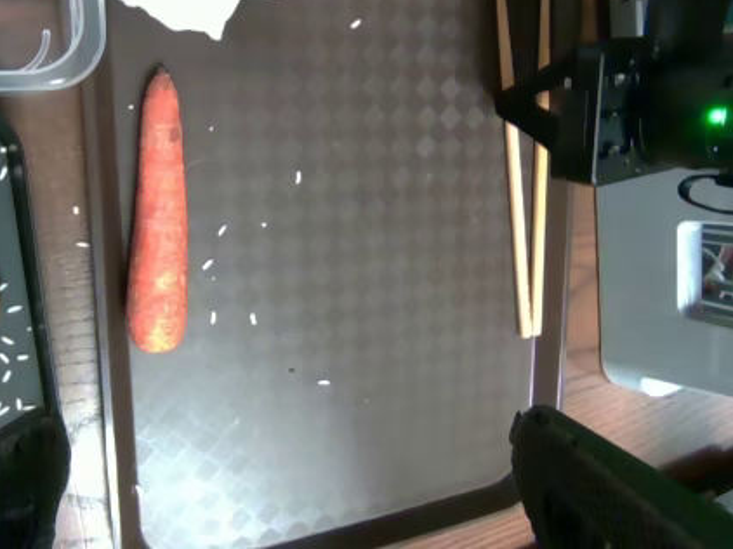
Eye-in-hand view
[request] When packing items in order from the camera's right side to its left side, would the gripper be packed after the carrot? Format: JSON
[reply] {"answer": "no"}
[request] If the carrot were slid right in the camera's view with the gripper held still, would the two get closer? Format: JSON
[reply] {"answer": "yes"}
